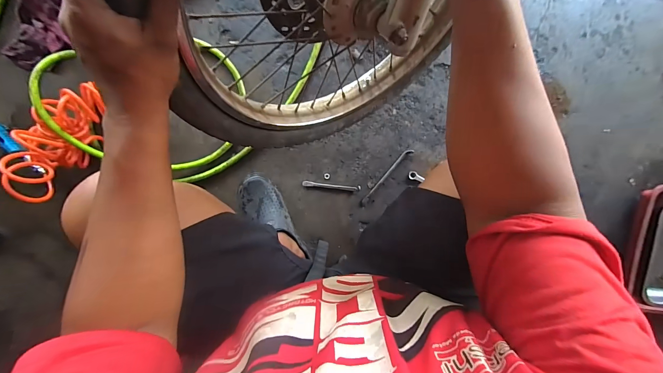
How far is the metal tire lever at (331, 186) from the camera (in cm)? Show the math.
Opposite edges: (302, 183), (360, 189)
Physical size ≈ 14.4 cm
Apparent size = √((360 − 302)² + (189 − 183)²) = 58 px
Focal length ≈ 290 px
Depth = focal length × physical size ÷ apparent size = 290 × 14.4 ÷ 58 = 72.0 cm
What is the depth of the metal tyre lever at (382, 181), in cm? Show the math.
Opposite edges: (411, 149), (360, 205)
Physical size ≈ 18.6 cm
Apparent size = √((411 − 360)² + (205 − 149)²) = 76 px
Depth = focal length × physical size ÷ apparent size = 290 × 18.6 ÷ 76 = 71.0 cm
